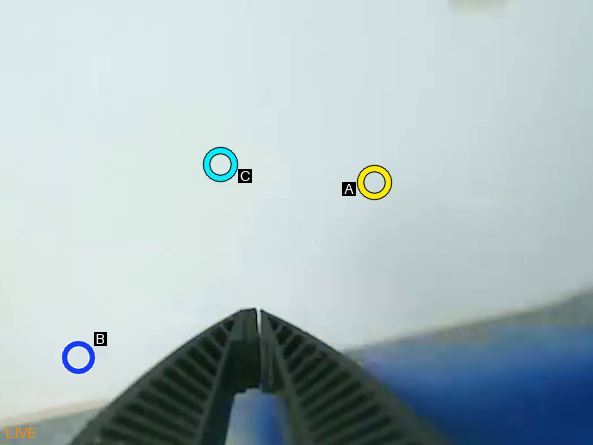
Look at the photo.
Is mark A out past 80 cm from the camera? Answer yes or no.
No
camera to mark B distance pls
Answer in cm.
57.3 cm
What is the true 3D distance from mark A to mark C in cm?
16.1 cm
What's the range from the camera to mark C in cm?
50.5 cm
